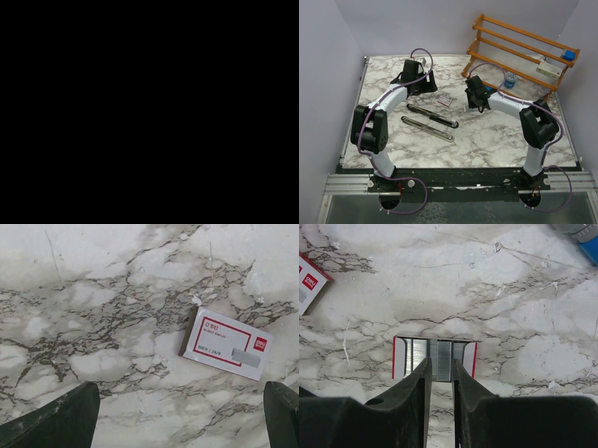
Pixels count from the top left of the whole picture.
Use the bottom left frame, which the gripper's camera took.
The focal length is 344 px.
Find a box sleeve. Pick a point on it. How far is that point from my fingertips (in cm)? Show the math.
Where the fingertips would meet: at (182, 390), depth ≈ 14.9 cm
Box sleeve: at (226, 344), depth ≈ 25.9 cm
Ahead = object depth - fingertip depth = 25.9 - 14.9 = 11.0 cm
Right of the fingertips ≈ 2.8 cm
Down from the fingertips ≈ -2.1 cm
Total distance = sqrt(ahead^2 + right^2 + down^2) = sqrt(11.0^2 + 2.8^2 + (-2.1)^2) = 11.5 cm
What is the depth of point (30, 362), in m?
0.22
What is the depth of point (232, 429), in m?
0.28
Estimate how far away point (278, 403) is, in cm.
12.5
